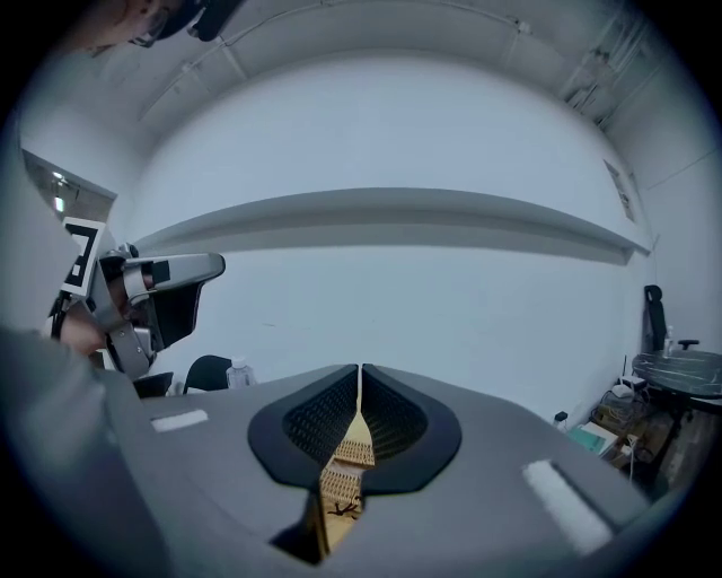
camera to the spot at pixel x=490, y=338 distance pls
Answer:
58 cm
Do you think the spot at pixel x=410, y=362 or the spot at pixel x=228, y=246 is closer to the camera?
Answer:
the spot at pixel x=410, y=362
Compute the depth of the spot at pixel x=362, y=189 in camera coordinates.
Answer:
53 cm
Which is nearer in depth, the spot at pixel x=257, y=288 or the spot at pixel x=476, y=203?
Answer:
the spot at pixel x=476, y=203
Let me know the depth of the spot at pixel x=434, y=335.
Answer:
61 cm
